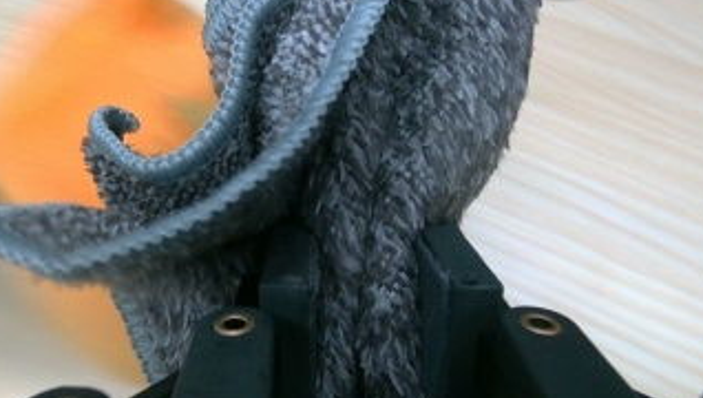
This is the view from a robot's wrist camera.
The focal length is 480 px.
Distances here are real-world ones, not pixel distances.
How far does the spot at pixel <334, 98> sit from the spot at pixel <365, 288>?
Close to 35 millimetres.
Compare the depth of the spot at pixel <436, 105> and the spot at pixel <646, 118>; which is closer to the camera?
Closer: the spot at pixel <436, 105>
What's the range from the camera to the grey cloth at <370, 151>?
That's 92 millimetres.
